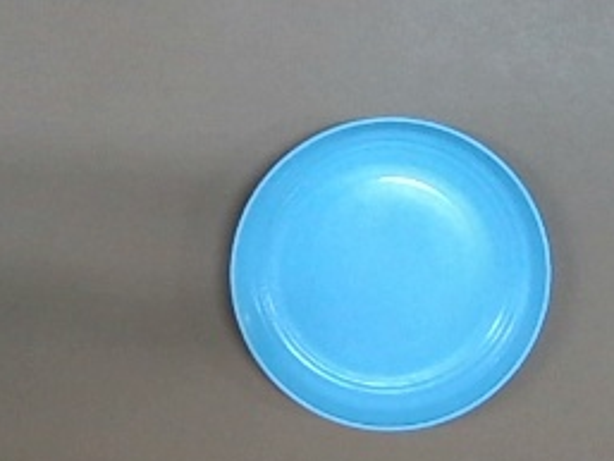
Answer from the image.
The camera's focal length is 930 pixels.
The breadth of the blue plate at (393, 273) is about 196 millimeters.
